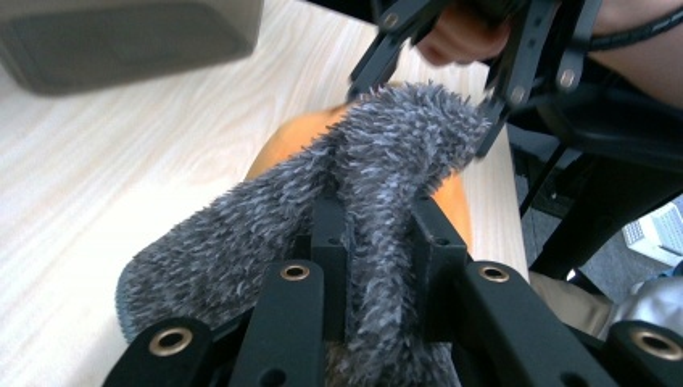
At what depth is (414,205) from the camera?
0.308 feet

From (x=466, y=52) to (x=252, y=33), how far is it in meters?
0.208

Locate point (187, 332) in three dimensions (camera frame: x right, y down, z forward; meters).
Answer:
(-0.027, 0.024, 0.060)

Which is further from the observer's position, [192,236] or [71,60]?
[71,60]

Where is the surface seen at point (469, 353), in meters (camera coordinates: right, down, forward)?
(0.026, 0.032, 0.070)

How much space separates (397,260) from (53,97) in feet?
0.980

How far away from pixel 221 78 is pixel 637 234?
1.582 meters

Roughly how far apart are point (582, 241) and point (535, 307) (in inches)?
19.95

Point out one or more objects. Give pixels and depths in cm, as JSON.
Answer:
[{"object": "orange plush toy", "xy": [293, 137], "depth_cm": 15.3}, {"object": "grey fuzzy cloth", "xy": [379, 152], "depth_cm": 9.6}]

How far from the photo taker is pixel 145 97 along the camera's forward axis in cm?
27.9

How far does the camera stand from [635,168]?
38.3 centimetres

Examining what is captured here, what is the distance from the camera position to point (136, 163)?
23.8 cm

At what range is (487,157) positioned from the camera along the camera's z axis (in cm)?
33.6

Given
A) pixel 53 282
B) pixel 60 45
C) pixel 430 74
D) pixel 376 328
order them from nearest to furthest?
pixel 376 328 < pixel 53 282 < pixel 60 45 < pixel 430 74

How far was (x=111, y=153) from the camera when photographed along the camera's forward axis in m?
0.239

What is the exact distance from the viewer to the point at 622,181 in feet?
1.314

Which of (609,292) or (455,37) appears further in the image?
(609,292)

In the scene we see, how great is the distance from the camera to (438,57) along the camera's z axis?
0.233 meters
